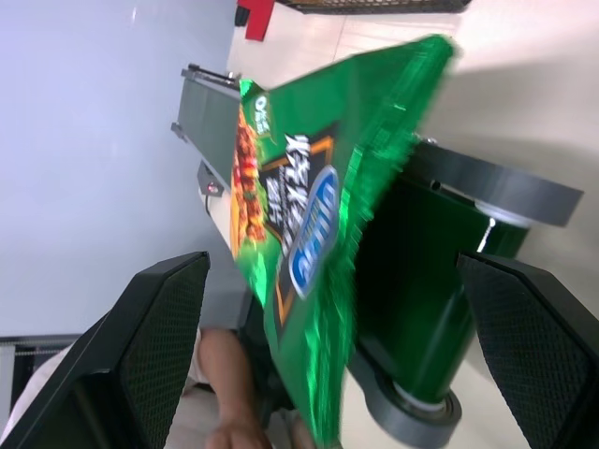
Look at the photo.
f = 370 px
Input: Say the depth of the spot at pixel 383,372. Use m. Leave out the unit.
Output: 0.154
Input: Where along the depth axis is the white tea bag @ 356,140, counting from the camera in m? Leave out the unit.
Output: Not in this picture.
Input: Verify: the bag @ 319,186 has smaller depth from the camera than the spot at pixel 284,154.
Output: Yes.
